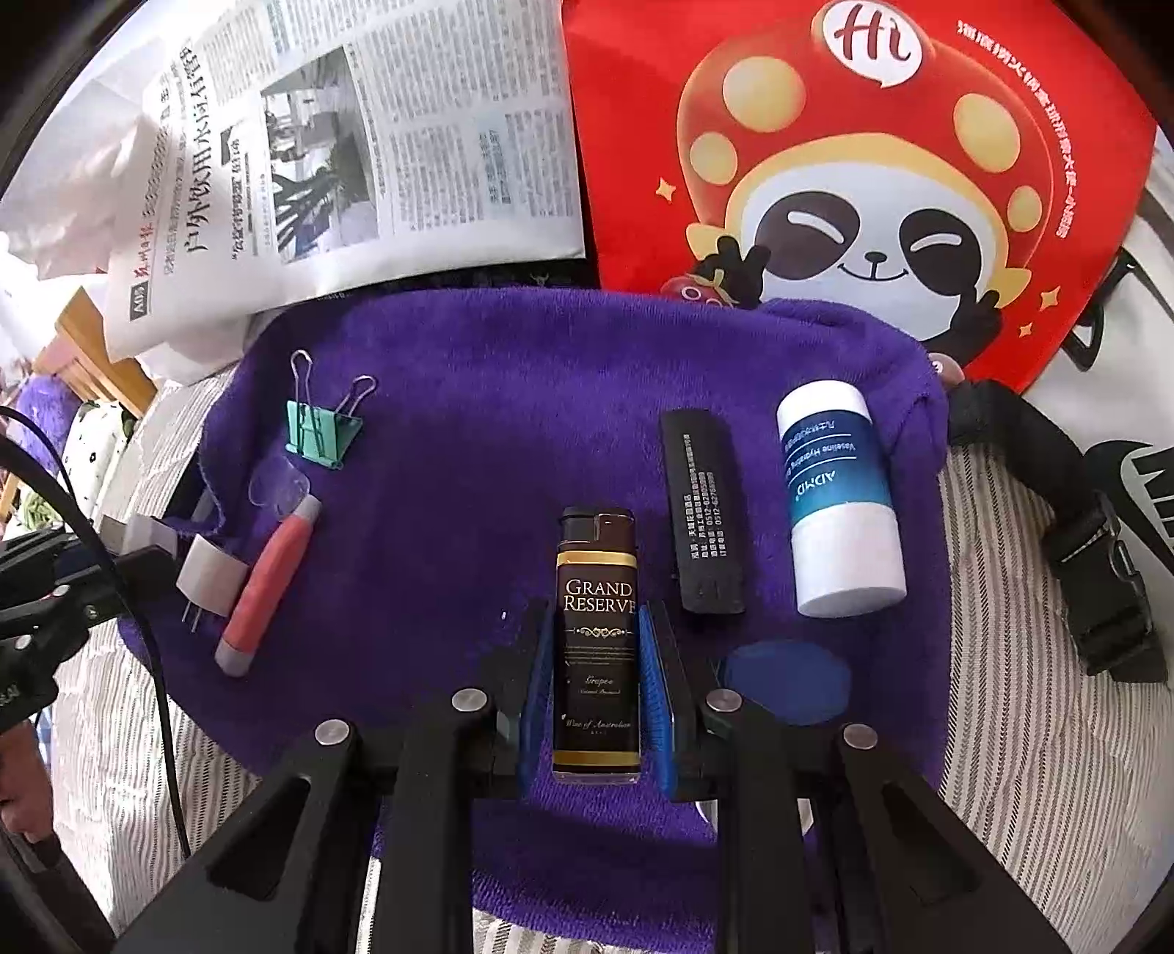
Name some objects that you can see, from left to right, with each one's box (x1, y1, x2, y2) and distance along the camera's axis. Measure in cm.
1. purple towel: [152, 289, 950, 952], 18.9 cm
2. pink utility knife: [215, 494, 321, 677], 15.3 cm
3. green binder clip: [286, 350, 377, 470], 18.1 cm
4. white blue bottle: [776, 380, 907, 618], 11.1 cm

